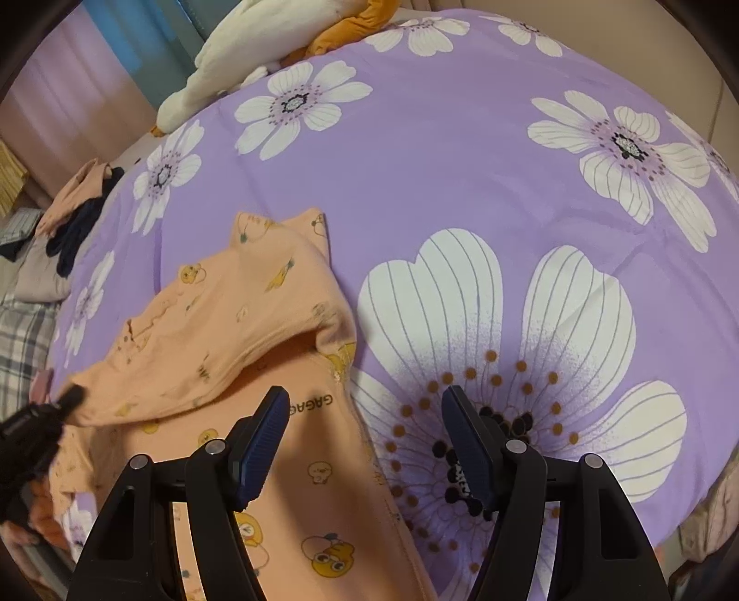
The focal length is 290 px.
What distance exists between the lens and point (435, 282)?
159mm

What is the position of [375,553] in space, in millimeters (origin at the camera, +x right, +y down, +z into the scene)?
(3, 105, 95)

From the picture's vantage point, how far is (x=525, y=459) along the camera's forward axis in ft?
0.215

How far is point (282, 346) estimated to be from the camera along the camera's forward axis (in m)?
0.162

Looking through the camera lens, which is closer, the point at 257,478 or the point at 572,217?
the point at 257,478

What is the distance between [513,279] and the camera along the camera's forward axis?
0.472ft

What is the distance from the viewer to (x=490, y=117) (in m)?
0.222

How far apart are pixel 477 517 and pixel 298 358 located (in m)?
0.123

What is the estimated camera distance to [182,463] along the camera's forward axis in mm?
67

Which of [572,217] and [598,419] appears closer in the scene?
[598,419]

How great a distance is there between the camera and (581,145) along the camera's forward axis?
17.4cm

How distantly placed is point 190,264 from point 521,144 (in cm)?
32.8

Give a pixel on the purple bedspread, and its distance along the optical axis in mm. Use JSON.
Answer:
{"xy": [439, 161], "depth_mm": 207}

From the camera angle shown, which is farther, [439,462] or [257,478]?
[439,462]

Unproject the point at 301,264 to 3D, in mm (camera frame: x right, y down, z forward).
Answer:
(-40, -31, 164)

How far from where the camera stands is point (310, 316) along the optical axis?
0.140 metres

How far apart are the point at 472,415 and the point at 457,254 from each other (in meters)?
0.104

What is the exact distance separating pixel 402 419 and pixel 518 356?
0.212 ft
